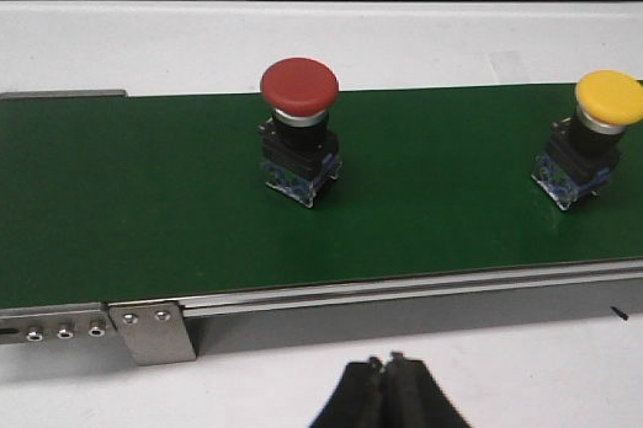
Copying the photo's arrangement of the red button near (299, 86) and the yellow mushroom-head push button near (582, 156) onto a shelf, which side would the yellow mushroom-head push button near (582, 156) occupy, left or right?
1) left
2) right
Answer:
2
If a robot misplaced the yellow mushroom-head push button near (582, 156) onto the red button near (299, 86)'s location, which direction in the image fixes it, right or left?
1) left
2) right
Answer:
2
